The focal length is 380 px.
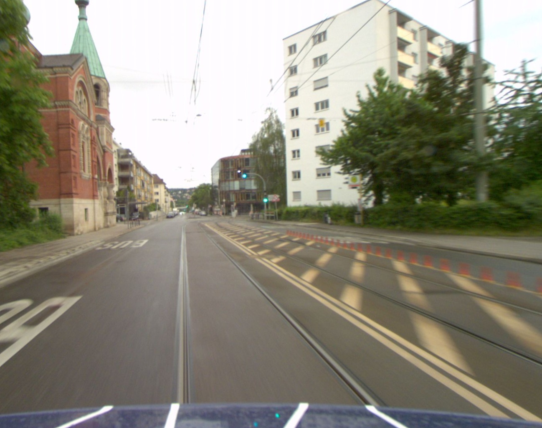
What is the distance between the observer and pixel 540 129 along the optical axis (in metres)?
26.4

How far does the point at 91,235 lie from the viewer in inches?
956

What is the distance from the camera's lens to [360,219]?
89.6 ft

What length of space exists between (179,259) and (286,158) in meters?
46.8

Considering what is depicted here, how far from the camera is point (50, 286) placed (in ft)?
26.1

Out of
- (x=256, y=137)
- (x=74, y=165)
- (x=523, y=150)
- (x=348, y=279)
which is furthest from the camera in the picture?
(x=256, y=137)

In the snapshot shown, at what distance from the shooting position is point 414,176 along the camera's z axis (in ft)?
68.9

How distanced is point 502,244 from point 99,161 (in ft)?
97.1

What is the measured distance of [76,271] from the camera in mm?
10243

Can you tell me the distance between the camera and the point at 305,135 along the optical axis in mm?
51727

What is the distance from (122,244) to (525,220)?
18.5m

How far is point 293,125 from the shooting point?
52.9m

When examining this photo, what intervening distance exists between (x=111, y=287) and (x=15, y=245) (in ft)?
32.0

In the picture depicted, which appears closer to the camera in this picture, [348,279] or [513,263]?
[348,279]

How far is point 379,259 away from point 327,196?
125 ft

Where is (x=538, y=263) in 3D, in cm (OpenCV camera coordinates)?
(666, 130, 1208)

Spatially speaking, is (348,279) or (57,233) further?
(57,233)

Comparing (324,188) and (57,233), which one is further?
(324,188)

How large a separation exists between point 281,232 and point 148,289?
18275 mm

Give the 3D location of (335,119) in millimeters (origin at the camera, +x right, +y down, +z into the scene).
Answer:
(6914, -11331, 49052)

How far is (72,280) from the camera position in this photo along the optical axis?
8665mm

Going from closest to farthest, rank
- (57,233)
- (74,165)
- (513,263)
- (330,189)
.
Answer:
(513,263) → (57,233) → (74,165) → (330,189)

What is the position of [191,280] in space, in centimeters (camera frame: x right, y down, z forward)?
(-191, 154, 861)
